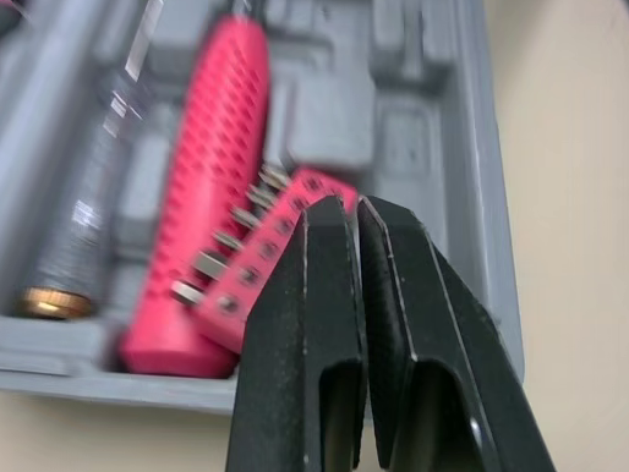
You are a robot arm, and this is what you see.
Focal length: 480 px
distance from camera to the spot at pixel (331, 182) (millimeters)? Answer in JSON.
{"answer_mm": 117}
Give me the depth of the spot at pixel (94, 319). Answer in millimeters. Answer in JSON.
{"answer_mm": 108}
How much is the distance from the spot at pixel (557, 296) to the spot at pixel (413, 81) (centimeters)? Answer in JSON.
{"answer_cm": 7.4}
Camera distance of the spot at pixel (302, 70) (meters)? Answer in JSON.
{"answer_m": 0.145}
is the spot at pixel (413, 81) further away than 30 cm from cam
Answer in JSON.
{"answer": false}
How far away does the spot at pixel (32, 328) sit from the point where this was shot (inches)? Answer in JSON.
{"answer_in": 3.9}
